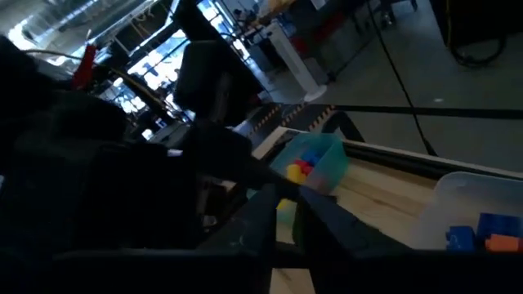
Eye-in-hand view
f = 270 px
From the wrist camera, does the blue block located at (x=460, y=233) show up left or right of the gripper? Looks like right.
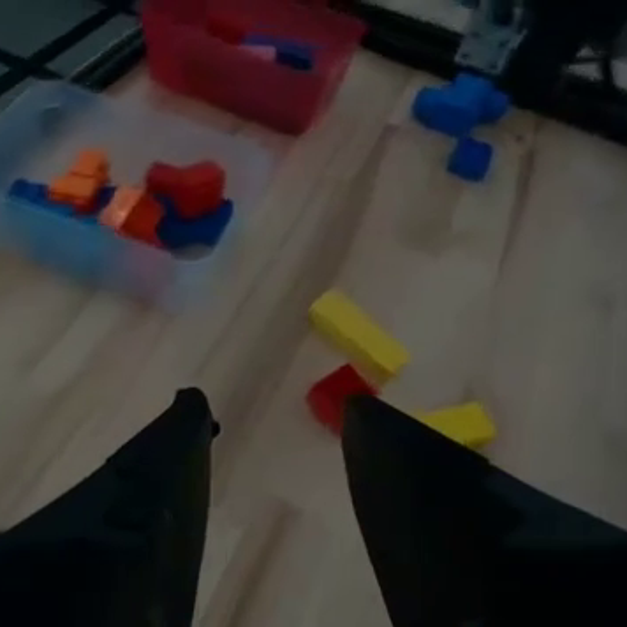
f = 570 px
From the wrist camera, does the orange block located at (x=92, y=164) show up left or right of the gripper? Looks like left.
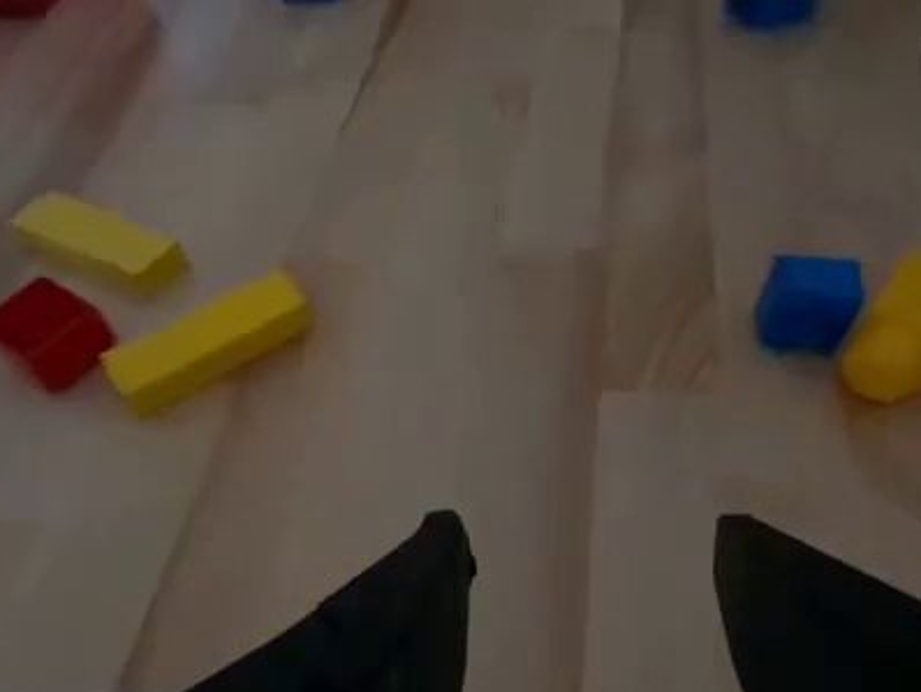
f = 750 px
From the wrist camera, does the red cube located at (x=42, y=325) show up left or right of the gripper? Looks like left.
